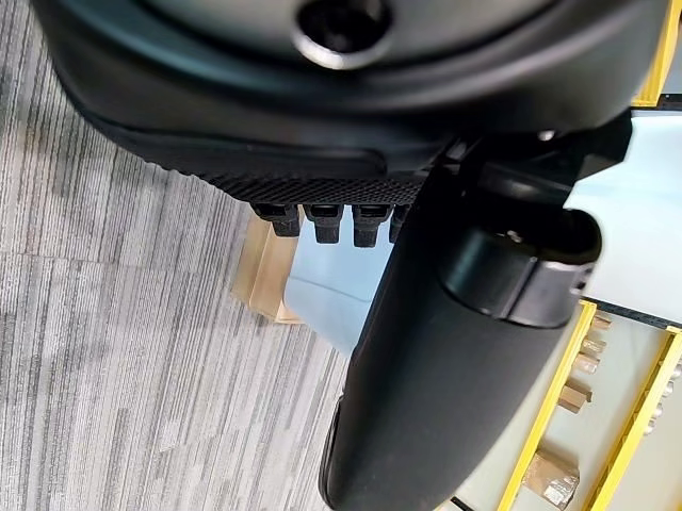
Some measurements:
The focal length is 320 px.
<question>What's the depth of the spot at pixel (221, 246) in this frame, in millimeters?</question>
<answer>723 millimeters</answer>
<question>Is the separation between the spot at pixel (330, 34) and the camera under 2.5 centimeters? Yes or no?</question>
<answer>No</answer>
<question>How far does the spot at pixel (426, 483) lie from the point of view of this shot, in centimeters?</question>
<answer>8.7 centimeters</answer>
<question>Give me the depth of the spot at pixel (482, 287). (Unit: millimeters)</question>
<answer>64 millimeters</answer>
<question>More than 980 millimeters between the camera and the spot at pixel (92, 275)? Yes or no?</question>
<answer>No</answer>
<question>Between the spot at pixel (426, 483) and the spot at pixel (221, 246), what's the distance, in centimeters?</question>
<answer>72.3 centimeters</answer>
